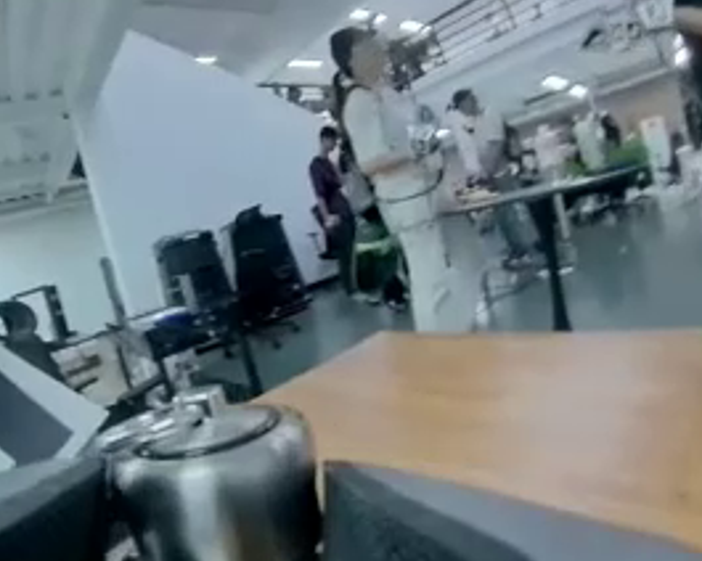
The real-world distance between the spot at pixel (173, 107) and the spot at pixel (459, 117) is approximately 249 centimetres.
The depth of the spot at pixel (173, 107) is 307 centimetres.
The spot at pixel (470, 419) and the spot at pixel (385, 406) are 16 centimetres apart.
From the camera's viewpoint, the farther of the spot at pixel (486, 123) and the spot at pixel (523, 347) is the spot at pixel (486, 123).
